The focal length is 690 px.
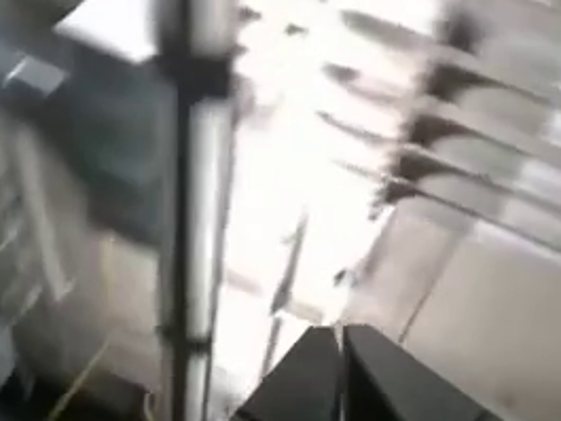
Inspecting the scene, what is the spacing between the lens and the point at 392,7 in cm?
145.7

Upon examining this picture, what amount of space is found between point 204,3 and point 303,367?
1.41 meters

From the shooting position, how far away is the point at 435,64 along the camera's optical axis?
1.50 metres

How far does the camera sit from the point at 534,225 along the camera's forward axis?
1.66 m

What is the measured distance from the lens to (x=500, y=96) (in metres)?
1.48

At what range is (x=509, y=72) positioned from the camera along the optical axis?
1437 mm

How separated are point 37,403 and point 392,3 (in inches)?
144.03

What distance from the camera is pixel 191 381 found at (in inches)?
95.05

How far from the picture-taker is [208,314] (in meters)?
2.17

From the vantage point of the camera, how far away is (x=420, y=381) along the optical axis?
0.272 feet

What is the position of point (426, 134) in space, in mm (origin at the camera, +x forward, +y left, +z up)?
(1642, -347, 180)

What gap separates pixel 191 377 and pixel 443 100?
4.512 ft

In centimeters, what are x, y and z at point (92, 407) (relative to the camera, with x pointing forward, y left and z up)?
(413.9, 115.1, -120.3)

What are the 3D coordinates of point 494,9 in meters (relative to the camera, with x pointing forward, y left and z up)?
(1.361, -0.420, 0.395)

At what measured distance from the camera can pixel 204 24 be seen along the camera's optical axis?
1.46m
